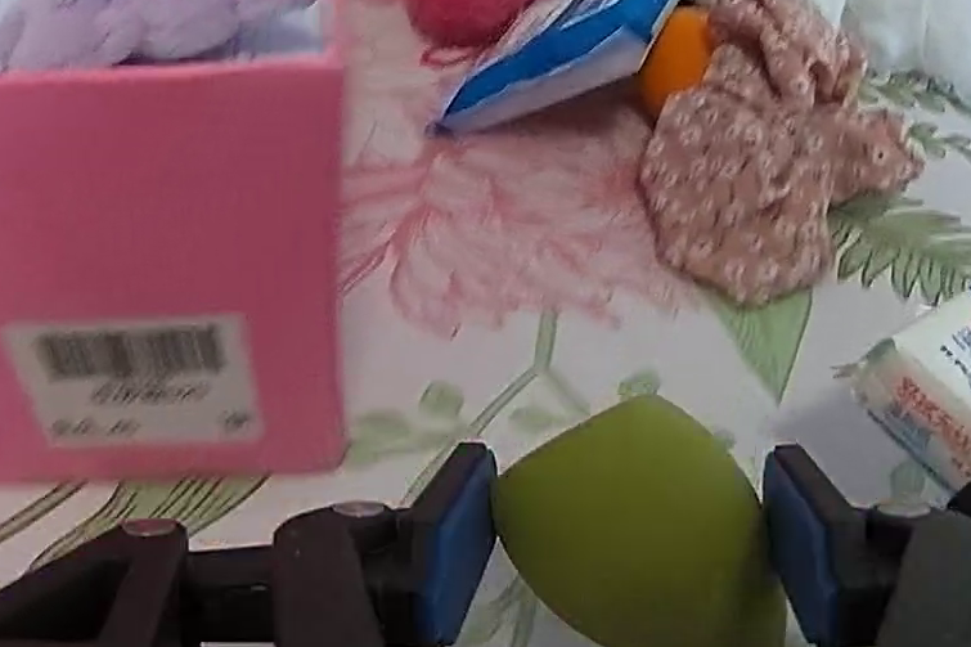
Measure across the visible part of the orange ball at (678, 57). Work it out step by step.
True size ≈ 4.2 cm
Edges: (649, 116), (703, 9)
Apparent size = √((703 - 649)² + (116 - 9)²) = 120 px
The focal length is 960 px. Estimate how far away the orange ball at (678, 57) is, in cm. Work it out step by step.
Depth = focal length × true size / apparent size = 960 × 4.2 / 120 = 33.6 cm
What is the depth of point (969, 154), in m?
0.373
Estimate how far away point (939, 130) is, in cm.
38.2
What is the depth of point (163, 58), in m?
0.304
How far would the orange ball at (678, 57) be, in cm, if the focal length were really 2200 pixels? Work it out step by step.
Depth = focal length × true size / apparent size = 2200 × 4.2 / 120 = 77.0 cm
